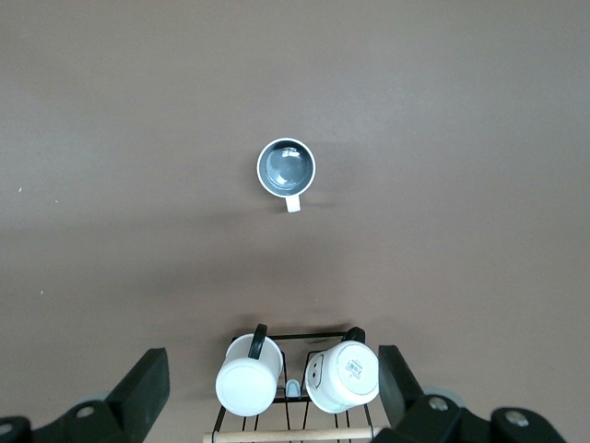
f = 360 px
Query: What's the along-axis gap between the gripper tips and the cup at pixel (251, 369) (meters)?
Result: The gripper's remaining advance to be level with the cup at pixel (251, 369) is 0.318 m.
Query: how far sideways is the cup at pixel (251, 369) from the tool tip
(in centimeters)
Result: The side offset from the fingertips to the cup at pixel (251, 369) works out to 5.1 cm left.
